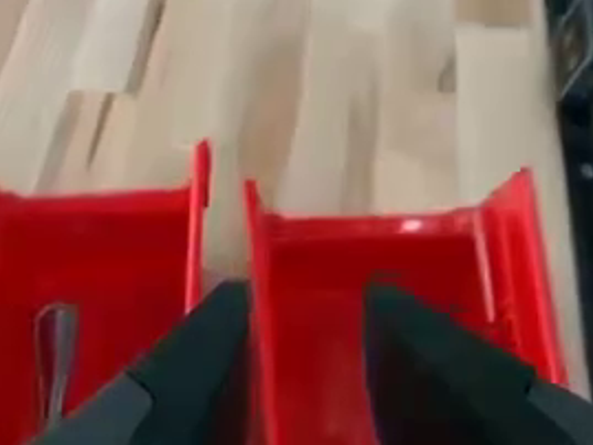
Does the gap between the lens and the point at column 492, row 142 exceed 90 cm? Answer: no
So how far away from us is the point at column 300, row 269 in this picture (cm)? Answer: 32.2 cm
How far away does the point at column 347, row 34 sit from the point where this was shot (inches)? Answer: 16.9 in
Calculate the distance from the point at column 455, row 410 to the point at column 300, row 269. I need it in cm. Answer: 25.0 cm
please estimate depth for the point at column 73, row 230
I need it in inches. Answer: 12.4 in
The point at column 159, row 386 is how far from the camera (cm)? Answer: 6.9 cm
